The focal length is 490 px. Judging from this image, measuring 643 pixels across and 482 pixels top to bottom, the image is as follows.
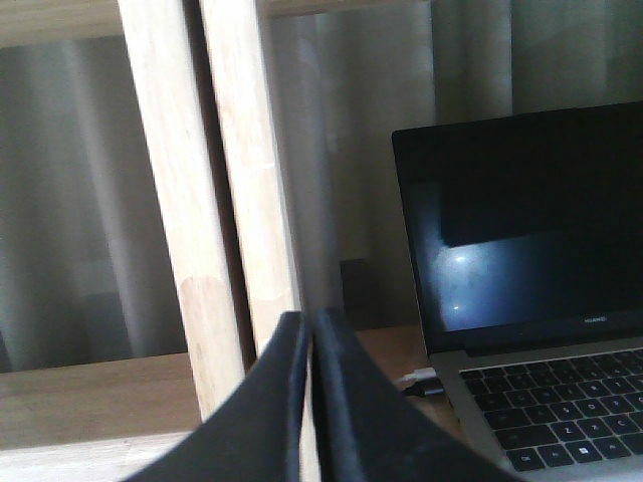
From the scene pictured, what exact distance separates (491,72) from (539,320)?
0.25m

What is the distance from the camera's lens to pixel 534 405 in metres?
0.37

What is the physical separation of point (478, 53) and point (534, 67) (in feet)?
0.21

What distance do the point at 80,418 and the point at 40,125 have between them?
311 mm

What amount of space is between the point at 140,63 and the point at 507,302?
38.9cm

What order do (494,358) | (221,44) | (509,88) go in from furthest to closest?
1. (509,88)
2. (494,358)
3. (221,44)

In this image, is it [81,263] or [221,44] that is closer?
[221,44]

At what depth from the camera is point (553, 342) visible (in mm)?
438

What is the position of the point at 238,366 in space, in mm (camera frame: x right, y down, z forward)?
(-27, 59, 197)

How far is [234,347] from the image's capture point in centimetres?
19.4

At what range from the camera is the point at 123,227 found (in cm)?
55.7

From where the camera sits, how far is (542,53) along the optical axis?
52.2cm

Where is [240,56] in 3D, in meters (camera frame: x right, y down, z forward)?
(-0.023, -0.057, 0.177)

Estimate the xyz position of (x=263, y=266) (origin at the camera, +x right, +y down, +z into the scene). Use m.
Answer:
(-0.017, 0.019, 0.191)

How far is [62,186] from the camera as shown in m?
0.56

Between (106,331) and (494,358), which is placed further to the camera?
(106,331)

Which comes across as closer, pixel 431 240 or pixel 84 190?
pixel 431 240

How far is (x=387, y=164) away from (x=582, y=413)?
0.948 ft

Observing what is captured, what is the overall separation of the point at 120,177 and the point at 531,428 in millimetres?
452

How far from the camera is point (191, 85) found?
0.17 metres

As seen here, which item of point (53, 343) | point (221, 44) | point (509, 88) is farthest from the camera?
point (53, 343)

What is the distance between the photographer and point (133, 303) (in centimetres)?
57.3

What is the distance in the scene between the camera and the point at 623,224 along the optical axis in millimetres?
455
